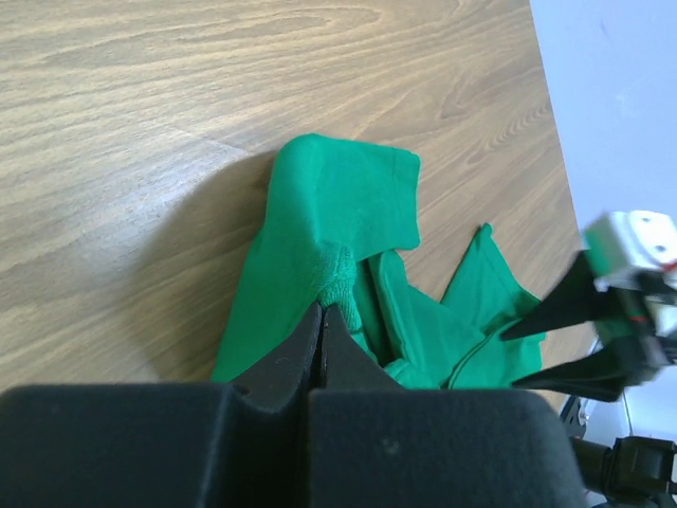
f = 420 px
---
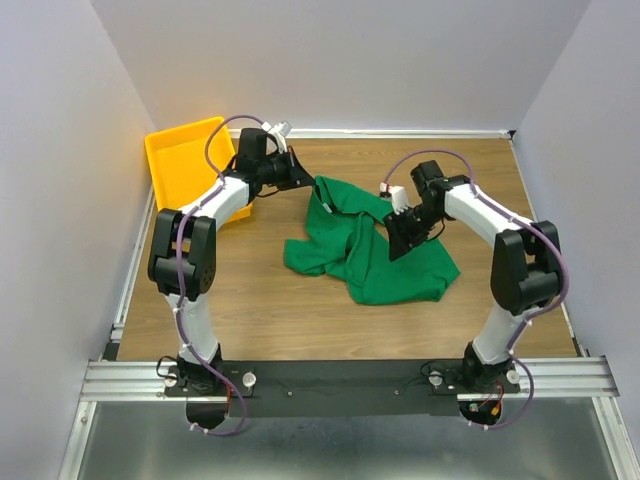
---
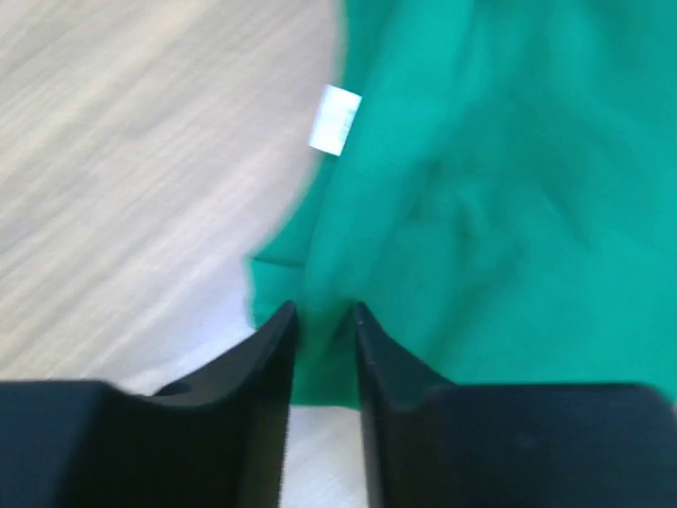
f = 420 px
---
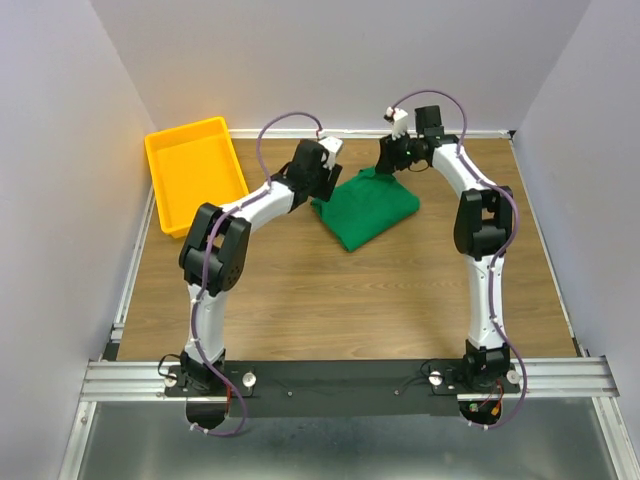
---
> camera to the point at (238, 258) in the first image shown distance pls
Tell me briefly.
Estimated at 270 millimeters.
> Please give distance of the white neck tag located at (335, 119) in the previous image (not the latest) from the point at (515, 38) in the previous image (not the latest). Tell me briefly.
About 95 millimeters apart.
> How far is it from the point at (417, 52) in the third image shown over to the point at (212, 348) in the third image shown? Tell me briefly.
About 174 millimeters apart.
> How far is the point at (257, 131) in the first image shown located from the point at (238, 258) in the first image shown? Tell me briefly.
Somewhere around 88 millimeters.
